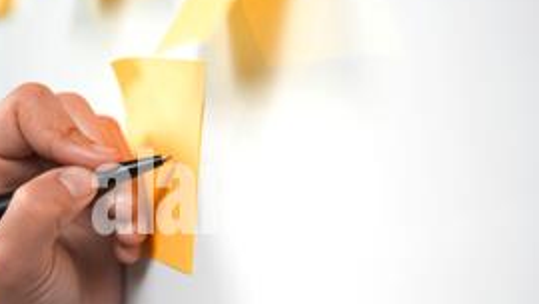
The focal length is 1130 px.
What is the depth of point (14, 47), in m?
0.522
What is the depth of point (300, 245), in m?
0.345
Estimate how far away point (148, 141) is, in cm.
39.9
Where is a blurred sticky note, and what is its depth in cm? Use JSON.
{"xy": [170, 137], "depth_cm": 38.5}
